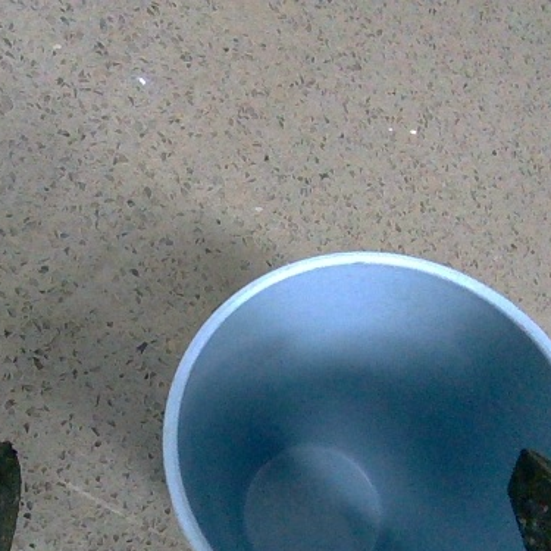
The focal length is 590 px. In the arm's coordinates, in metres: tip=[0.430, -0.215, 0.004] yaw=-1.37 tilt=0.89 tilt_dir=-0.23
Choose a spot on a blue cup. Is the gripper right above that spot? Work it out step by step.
Blue cup: pixel (297, 469)
Spot straight below the gripper: (90, 496)
Offset right in the picture ≈ 0.054 m
Offset up in the picture ≈ 0.009 m
Picture right, in the arm's axes = (cos(yaw), sin(yaw)) = (cos(-1.37), sin(-1.37)) = (0.199, -0.980)
Picture up, in the arm's axes = (-sin(yaw), cos(yaw)) = (0.980, 0.199)
Move = offset right × picture right + offset up × picture up = 0.054 × (0.199, -0.980) + 0.009 × (0.980, 0.199) = (0.020, -0.051) m
New position = tip + move = (0.430, -0.215) + (0.020, -0.051) = (0.450, -0.266) m
Length of the move = √(0.020² + (-0.051)²) = 0.055 m
Lined up (within 0.02 m)? 0.055 ≥ 0.02, so no
